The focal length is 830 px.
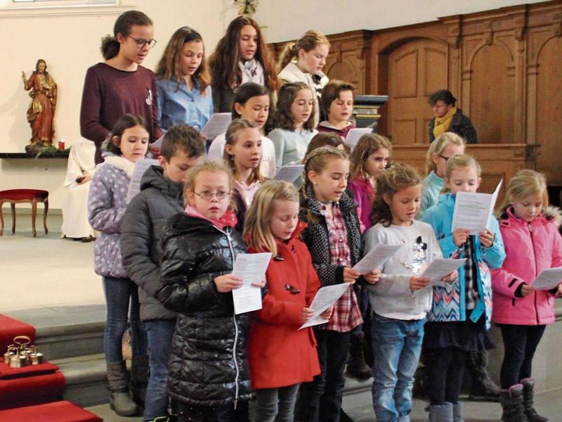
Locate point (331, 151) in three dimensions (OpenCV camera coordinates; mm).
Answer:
(199, -235, 3297)

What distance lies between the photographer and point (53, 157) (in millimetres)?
11784

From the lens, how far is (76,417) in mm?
3323

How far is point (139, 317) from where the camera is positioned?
140 inches

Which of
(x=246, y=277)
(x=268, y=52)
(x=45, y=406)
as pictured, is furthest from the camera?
(x=268, y=52)

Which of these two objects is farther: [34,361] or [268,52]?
[268,52]

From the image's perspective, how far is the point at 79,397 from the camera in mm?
3654

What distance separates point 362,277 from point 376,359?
0.37 metres

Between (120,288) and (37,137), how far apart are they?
918 centimetres

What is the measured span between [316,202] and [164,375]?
89 cm

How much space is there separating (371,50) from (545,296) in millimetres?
7208

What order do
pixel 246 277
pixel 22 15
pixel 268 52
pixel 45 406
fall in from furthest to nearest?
pixel 22 15
pixel 268 52
pixel 45 406
pixel 246 277

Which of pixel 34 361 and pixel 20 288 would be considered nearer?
pixel 34 361

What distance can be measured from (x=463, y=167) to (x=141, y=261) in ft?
4.78

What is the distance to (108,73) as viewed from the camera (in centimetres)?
402

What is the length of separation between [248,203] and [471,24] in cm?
683

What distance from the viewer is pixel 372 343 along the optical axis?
3.53m

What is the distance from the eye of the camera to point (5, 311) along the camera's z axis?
4315 millimetres

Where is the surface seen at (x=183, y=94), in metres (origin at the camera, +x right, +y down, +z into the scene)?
(-0.50, -0.60, 4.28)

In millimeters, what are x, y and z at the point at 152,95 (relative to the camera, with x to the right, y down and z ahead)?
(-638, -572, 4133)

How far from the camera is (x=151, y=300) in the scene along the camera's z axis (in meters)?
3.17

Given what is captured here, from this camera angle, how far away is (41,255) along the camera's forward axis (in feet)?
23.8

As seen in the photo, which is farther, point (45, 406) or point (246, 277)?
point (45, 406)
